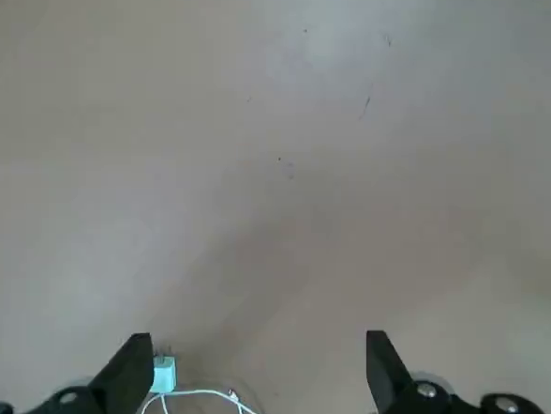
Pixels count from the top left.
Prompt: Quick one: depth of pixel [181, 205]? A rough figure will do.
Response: Pixel [181, 205] appears at a camera distance of 19 inches.

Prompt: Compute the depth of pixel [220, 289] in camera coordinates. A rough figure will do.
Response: The distance from the camera to pixel [220, 289] is 20 inches.

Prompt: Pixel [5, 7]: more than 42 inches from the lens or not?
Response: No

